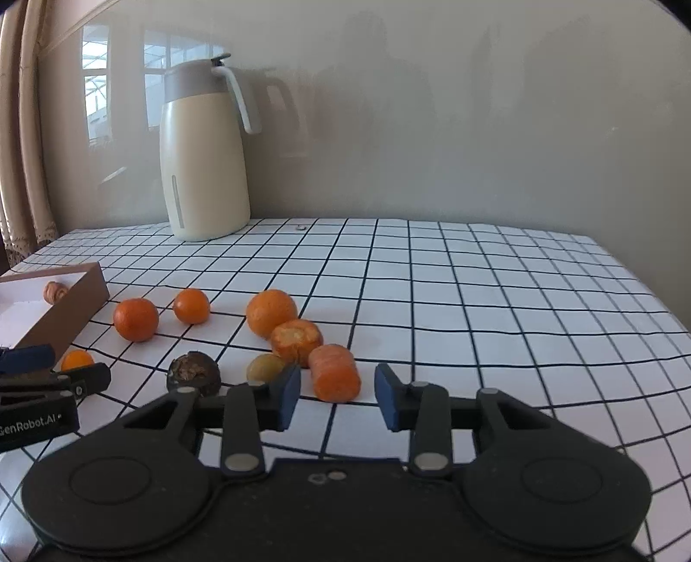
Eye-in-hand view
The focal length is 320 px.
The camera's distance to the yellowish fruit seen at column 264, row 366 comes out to 189 mm.
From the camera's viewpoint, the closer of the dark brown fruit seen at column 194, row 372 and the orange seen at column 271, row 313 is the dark brown fruit.
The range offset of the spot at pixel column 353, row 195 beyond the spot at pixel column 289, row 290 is 185 mm.
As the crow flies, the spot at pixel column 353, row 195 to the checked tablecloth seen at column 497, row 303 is 304 mm.
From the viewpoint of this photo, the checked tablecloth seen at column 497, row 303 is 278 mm away.
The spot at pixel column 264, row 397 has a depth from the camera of 94 mm.
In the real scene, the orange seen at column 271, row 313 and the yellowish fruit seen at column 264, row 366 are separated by 54 mm, point to point.
